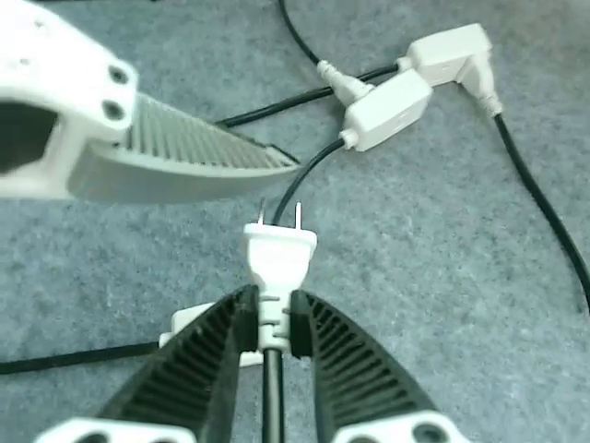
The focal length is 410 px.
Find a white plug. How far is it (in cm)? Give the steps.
Pixel: (396, 103)
Endpoints: (342, 138), (428, 84)
Size in pixels = √((428 - 342)² + (138 - 84)²) = 102 px
Physical size ≈ 5.6 cm
Depth = focal length × physical size / size in pixels = 410 × 5.6 / 102 = 22.5 cm
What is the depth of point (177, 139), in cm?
10.7
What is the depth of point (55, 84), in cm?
8.2
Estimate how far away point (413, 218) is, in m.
0.231
